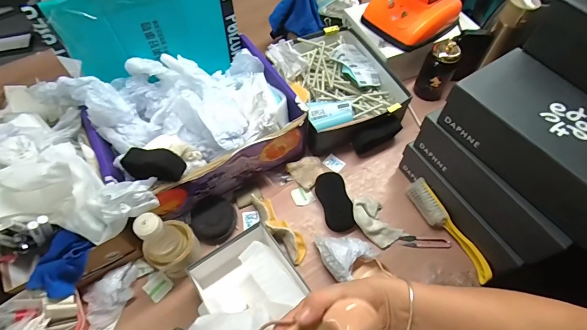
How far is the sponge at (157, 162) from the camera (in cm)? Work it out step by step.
Edges: (120, 162), (186, 166)
Physical size parallel to the image plane ~ 12.1 cm
Size in the image = sqrt((186 - 120)**2 + (166 - 162)**2) = 66 px
Focal length ~ 330 px
Depth = focal length * physical size / size in the image = 330 * 12.1 / 66 = 60.5 cm
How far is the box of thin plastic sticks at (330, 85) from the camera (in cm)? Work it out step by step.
Edges: (319, 32), (372, 149)
Physical size parallel to the image plane ~ 32.8 cm
Size in the image = sqrt((372 - 319)**2 + (149 - 32)**2) = 128 px
Depth = focal length * physical size / size in the image = 330 * 32.8 / 128 = 84.6 cm
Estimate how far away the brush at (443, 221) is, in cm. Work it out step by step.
Edges: (411, 183), (488, 280)
Physical size parallel to the image plane ~ 25.4 cm
Size in the image = sqrt((488 - 411)**2 + (280 - 183)**2) = 124 px
Depth = focal length * physical size / size in the image = 330 * 25.4 / 124 = 67.6 cm
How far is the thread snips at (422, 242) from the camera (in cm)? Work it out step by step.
Edges: (399, 241), (451, 244)
Physical size parallel to the image plane ~ 10.9 cm
Size in the image = sqrt((451 - 399)**2 + (244 - 241)**2) = 52 px
Depth = focal length * physical size / size in the image = 330 * 10.9 / 52 = 69.2 cm
